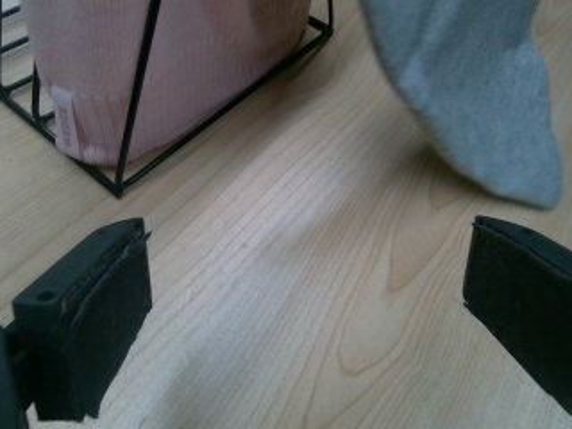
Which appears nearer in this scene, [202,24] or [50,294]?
[50,294]

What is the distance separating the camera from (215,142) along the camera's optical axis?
20.6 centimetres

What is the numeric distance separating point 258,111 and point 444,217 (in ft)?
0.381

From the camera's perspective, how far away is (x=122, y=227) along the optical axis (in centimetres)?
8.6

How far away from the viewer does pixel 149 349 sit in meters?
0.146

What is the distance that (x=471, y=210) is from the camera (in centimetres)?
20.7

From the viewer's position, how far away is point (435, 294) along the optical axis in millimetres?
178

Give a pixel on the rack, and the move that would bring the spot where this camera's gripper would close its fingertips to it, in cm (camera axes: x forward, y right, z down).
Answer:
(127, 152), offset (5.4, -7.4, -3.4)

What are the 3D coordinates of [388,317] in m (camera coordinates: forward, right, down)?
(0.168, 0.044, 0.044)

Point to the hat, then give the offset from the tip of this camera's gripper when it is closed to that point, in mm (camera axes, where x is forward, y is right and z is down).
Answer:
[181,61], offset (58, -51, -75)

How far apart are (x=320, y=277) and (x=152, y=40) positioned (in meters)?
0.121

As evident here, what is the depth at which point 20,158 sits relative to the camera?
0.597ft

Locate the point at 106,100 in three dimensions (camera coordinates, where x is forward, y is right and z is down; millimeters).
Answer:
(151, -72, -46)

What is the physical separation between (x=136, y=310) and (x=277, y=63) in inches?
7.76

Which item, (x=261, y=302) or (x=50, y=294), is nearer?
(x=50, y=294)

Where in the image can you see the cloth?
(485, 99)

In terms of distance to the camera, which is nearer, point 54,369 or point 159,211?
point 54,369

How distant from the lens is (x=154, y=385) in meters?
0.140

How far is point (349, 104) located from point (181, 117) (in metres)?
0.104

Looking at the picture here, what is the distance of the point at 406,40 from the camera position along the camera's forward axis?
147 mm
